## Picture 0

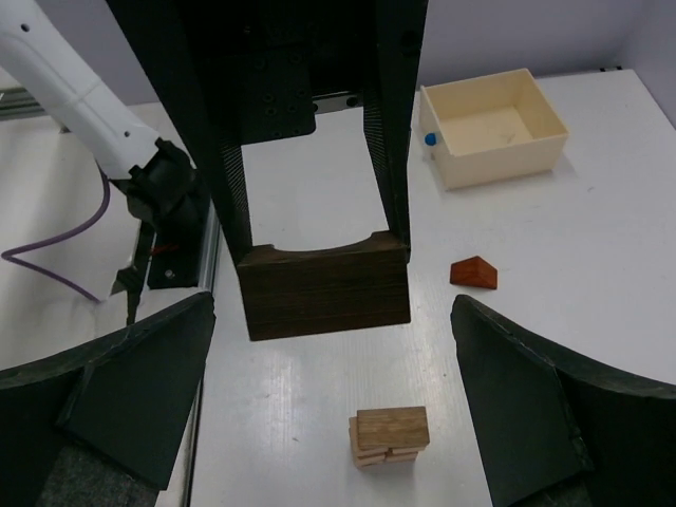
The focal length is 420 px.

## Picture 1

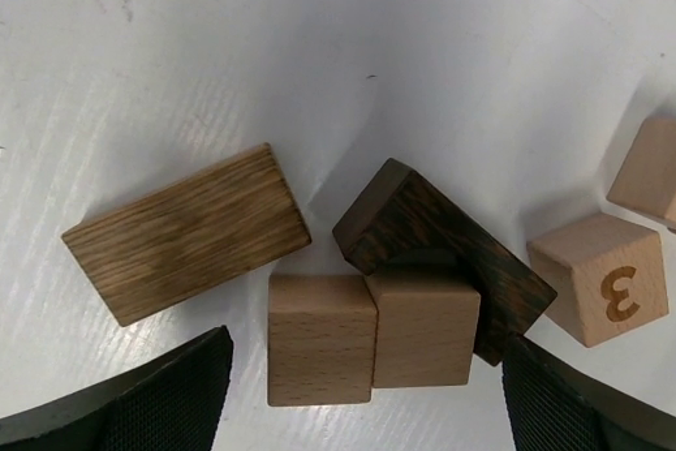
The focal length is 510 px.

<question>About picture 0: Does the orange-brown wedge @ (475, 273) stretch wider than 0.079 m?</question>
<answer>no</answer>
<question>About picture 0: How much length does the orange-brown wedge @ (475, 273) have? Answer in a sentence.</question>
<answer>The longest side of the orange-brown wedge @ (475, 273) is approximately 0.060 m.</answer>
